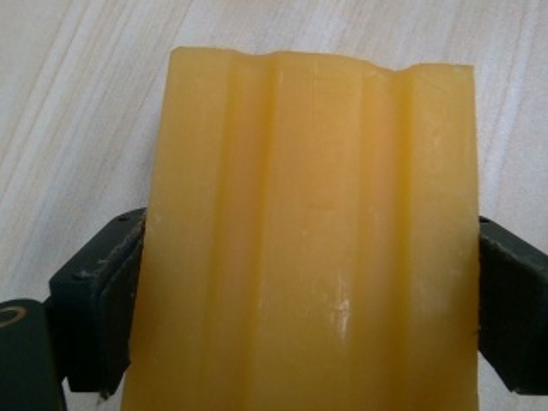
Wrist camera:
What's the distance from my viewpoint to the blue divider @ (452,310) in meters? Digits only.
blue divider not visible
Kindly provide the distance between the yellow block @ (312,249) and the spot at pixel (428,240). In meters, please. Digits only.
0.022
